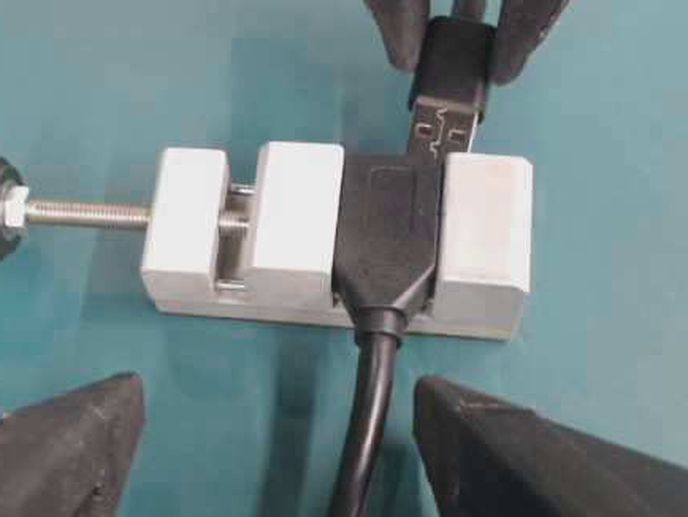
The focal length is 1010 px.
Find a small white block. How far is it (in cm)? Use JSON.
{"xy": [181, 246], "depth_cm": 17.3}
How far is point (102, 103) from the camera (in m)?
0.210
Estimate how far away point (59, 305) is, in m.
0.191
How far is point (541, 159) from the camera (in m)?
0.198
